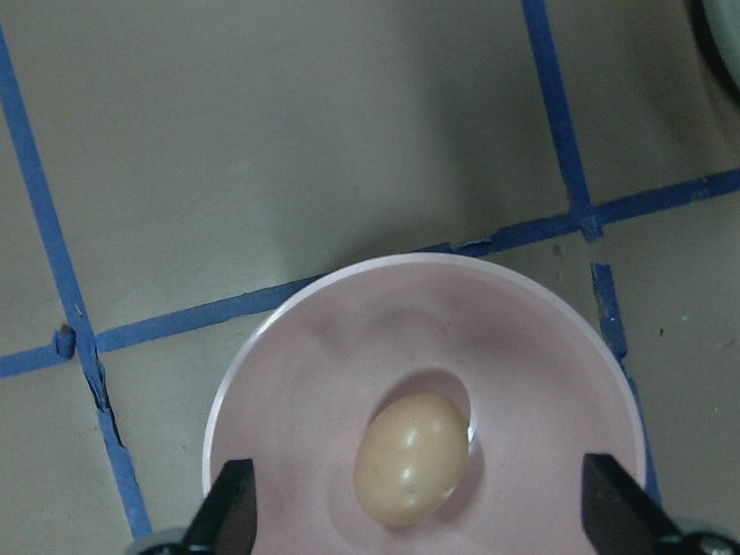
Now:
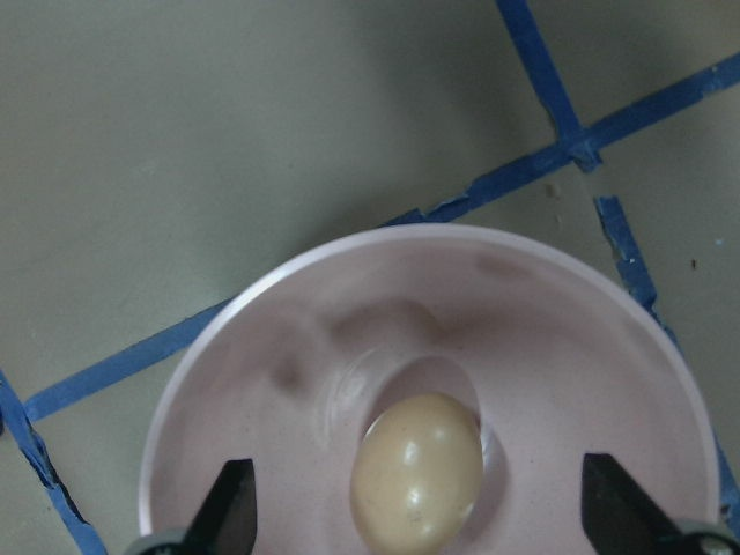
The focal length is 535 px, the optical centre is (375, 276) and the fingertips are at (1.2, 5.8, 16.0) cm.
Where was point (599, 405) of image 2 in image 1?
[565, 426]
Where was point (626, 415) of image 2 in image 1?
[585, 437]
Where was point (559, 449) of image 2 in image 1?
[526, 457]
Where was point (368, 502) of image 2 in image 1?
[373, 471]
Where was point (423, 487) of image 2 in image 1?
[418, 467]
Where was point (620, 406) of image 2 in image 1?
[581, 429]
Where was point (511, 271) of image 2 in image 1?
[517, 305]
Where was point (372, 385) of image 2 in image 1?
[386, 379]
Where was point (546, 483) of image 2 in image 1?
[512, 484]
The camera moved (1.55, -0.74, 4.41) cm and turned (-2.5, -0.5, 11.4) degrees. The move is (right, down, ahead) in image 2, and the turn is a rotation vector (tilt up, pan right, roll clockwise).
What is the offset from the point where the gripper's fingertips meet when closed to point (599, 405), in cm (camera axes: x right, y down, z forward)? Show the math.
Same point in image 1: (565, 426)
Lens distortion: small
Without the rotation = (565, 426) rotated by (2.5, 0.5, -11.4) degrees = (592, 361)
Parallax in y = 361 - 405 = -44 px
Pixels from centre = 361 - 276 = 85 px
Depth = (focal length * move down - pixels from centre * move ahead) / parallax = (535 * (-0.74) - 85 * 4.41) / (-44) = (-395.9 - 374.85) / (-44) = -770.75 / (-44) = 17.5 cm
Right of the camera = (x - centre x) * depth / focal length = (599 - 375) * 17.5 / 535 = 7.3 cm
Down from the camera = (y - centre y) * depth / focal length = (405 - 276) * 17.5 / 535 = 4.2 cm
Offset = (right, down, depth) - fingertips = (7.3, 4.2, 17.5) - (1.2, 5.8, 16.0) = (6.1, -1.6, 1.5) cm
Would the fingertips close on that exact spot? no
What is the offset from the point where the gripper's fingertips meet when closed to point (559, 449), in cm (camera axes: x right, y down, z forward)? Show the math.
Same point in image 1: (526, 457)
Lens distortion: small
Without the rotation = (526, 457) rotated by (2.5, 0.5, -11.4) degrees = (559, 399)
Parallax in y = 399 - 449 = -50 px
Pixels from centre = 399 - 276 = 123 px
Depth = (focal length * move down - pixels from centre * move ahead) / parallax = (535 * (-0.74) - 123 * 4.41) / (-50) = (-395.9 - 542.43) / (-50) = -938.33 / (-50) = 18.8 cm
Right of the camera = (x - centre x) * depth / focal length = (559 - 375) * 18.8 / 535 = 6.5 cm
Down from the camera = (y - centre y) * depth / focal length = (449 - 276) * 18.8 / 535 = 6.1 cm
Offset = (right, down, depth) - fingertips = (6.5, 6.1, 18.8) - (1.2, 5.8, 16.0) = (5.3, 0.3, 2.8) cm
Would the fingertips close on that exact spot? no
